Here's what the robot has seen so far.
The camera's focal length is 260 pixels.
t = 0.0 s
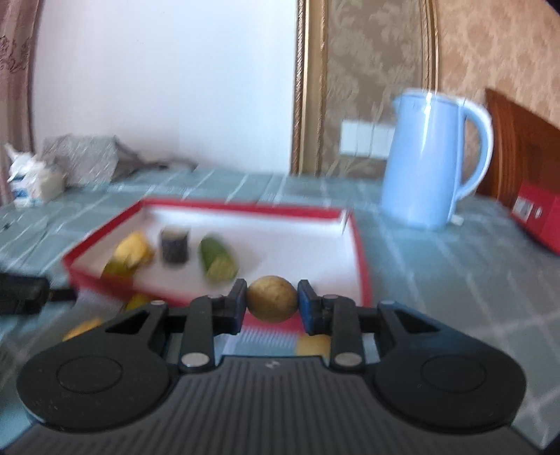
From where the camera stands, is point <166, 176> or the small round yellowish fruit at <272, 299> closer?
the small round yellowish fruit at <272, 299>
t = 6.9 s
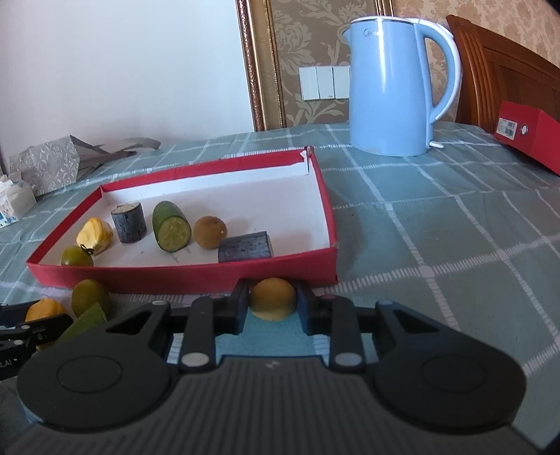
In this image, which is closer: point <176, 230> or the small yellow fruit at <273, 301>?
the small yellow fruit at <273, 301>
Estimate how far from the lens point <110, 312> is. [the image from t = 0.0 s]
about 0.209 m
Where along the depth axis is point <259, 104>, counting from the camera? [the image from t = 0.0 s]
about 0.748 m
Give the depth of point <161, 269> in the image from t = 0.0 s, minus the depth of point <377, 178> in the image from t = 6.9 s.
-0.043 m
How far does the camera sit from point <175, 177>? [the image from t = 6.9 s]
about 0.338 m
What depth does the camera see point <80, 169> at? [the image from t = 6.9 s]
about 0.495 m
